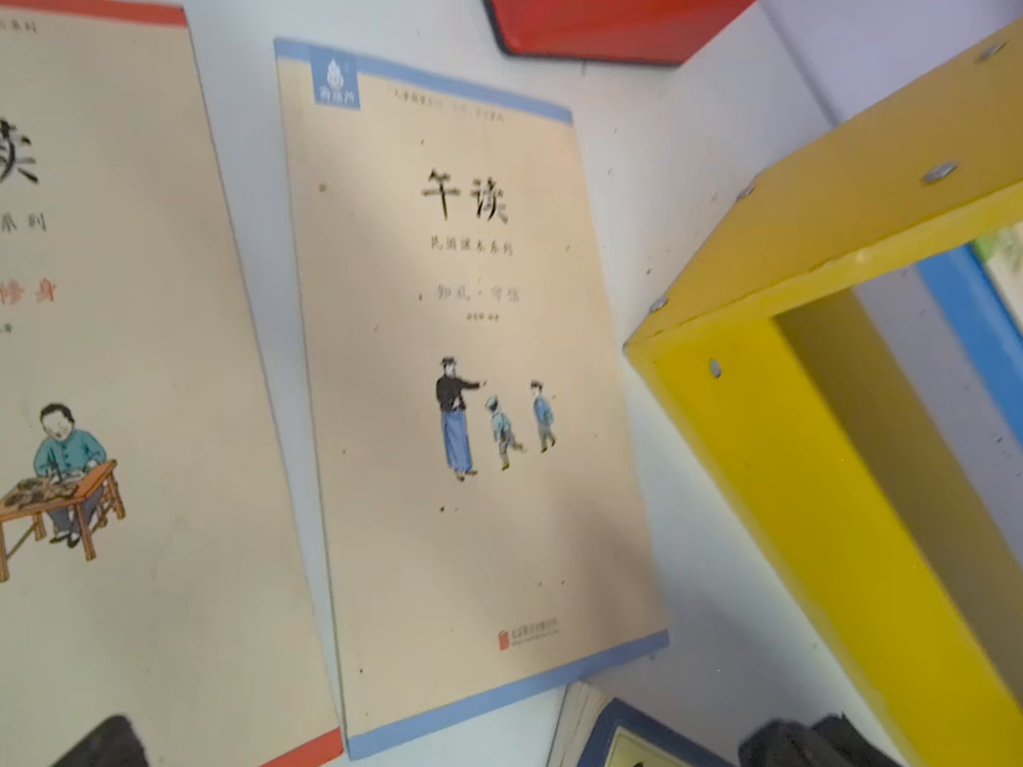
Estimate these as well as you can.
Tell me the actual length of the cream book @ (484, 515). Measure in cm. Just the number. 26.6
